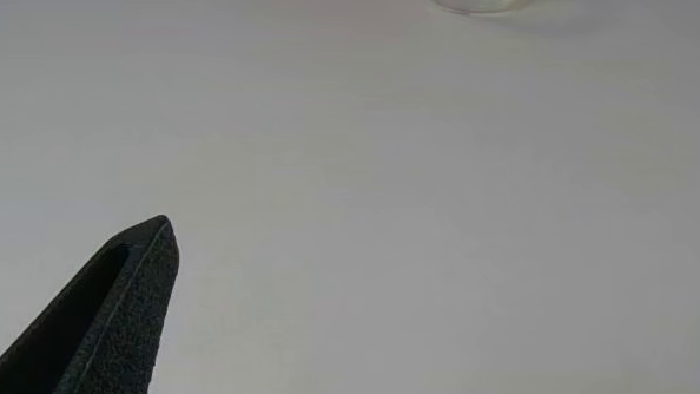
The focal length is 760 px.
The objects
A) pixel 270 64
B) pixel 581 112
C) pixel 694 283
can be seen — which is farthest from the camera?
pixel 270 64

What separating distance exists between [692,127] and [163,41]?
28.4 cm

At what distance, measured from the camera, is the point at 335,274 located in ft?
0.971

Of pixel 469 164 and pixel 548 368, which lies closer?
pixel 548 368

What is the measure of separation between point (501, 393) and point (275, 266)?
0.102 meters

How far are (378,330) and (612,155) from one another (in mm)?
155

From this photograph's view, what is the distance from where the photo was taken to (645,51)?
1.398 ft

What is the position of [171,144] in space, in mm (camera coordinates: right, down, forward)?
(-81, -23, 363)

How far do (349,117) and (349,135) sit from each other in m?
0.015

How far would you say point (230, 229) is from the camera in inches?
12.47

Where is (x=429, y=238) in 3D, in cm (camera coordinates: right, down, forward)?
(3.3, 1.7, 31.0)

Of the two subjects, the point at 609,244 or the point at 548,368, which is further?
the point at 609,244

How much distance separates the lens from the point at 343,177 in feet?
1.124

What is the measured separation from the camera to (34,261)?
12.01 inches

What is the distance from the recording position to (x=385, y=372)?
258 mm

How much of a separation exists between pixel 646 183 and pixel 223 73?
0.221m

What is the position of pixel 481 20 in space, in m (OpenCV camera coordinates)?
(0.078, -0.103, 0.452)

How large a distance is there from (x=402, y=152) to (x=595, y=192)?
90mm

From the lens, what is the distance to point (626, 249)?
30.4cm

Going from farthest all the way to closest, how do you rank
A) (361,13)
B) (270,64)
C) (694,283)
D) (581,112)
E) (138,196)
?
(361,13) > (270,64) > (581,112) > (138,196) > (694,283)

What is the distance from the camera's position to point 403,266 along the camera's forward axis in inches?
11.76

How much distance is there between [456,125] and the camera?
0.373m

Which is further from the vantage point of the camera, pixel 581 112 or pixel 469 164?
pixel 581 112
